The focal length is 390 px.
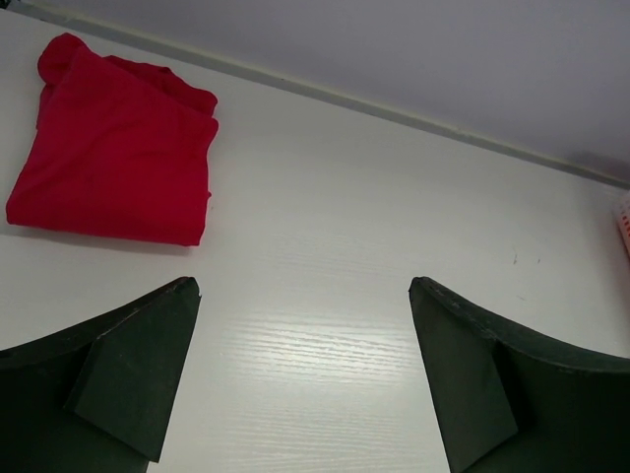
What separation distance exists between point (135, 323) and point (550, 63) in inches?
23.78

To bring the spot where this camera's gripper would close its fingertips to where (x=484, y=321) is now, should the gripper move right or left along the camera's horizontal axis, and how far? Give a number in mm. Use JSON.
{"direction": "right", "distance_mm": 47}

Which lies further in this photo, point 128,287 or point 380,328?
point 380,328

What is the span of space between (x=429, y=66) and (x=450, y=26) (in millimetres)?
58

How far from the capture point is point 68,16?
444 millimetres

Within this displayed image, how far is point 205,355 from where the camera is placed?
32.2 centimetres

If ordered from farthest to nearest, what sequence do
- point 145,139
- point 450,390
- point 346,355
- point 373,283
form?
point 373,283 > point 346,355 > point 145,139 > point 450,390

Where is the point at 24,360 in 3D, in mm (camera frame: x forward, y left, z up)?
(69, 53, -21)

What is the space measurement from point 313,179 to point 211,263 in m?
0.157

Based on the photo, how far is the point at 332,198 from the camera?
442mm

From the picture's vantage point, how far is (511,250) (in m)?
0.509

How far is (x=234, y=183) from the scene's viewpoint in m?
0.404

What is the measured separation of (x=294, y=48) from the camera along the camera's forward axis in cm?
49.3

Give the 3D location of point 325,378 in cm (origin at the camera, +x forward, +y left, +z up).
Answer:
(34.8, -0.7, -12.4)

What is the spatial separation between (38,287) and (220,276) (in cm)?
14.2

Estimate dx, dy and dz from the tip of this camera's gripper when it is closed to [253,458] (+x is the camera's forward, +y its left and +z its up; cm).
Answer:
(15.1, 4.5, -15.4)

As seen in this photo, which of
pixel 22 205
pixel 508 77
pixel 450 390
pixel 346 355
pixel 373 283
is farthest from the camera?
pixel 508 77

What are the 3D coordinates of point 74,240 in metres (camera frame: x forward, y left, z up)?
(0.324, 0.207, 0.001)

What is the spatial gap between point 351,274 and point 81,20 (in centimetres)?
43.3

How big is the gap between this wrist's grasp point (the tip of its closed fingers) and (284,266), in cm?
23.6

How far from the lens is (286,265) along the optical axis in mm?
385

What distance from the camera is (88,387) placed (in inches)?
3.09

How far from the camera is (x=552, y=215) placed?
57.5 cm

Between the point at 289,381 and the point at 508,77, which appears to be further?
the point at 508,77

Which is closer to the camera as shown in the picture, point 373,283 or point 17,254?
point 17,254

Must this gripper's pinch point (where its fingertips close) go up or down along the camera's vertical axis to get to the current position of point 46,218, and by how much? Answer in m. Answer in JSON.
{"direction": "up", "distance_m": 0.035}

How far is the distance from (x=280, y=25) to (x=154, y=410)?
472 millimetres
